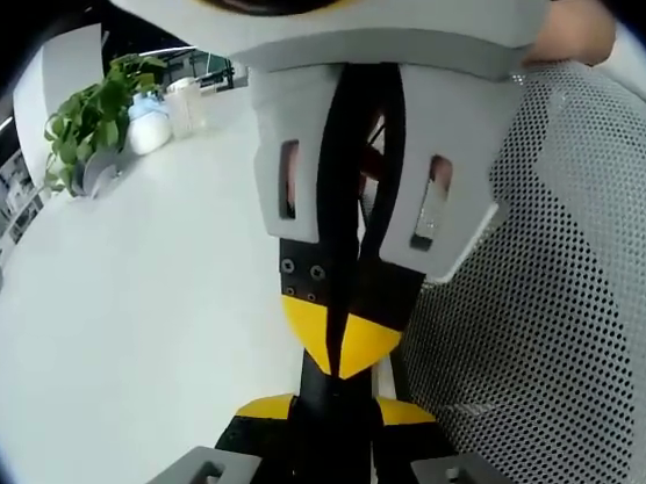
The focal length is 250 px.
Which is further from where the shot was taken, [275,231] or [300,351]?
[300,351]

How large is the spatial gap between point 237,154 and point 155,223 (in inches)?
6.66

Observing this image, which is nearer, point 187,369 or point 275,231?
point 275,231

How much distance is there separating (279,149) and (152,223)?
0.836ft

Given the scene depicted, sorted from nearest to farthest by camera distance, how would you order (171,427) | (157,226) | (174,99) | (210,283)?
(171,427)
(210,283)
(157,226)
(174,99)

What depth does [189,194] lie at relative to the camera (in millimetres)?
277

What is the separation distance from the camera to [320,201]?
74 millimetres

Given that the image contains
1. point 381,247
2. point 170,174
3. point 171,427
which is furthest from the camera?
point 170,174

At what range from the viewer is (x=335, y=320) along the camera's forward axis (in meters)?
0.09

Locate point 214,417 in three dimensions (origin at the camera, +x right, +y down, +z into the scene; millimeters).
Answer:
(-67, 100, 106)

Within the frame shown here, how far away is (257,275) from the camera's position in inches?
7.16

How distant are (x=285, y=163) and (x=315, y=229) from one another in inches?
0.91

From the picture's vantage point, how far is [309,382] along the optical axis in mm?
99

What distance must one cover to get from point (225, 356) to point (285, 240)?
3.97 inches

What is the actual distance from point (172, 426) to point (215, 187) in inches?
10.26

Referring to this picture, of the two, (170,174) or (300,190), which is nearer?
(300,190)

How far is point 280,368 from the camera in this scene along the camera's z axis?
5.16 inches

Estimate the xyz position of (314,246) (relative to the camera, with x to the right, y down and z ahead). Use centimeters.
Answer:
(-0.3, 0.2, 8.1)

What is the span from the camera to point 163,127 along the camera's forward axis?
1.430 ft

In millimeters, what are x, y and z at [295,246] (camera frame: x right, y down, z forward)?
(-9, 2, 84)

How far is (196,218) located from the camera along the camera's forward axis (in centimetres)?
23.9

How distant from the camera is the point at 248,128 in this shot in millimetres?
456

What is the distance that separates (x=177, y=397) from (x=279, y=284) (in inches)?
4.32
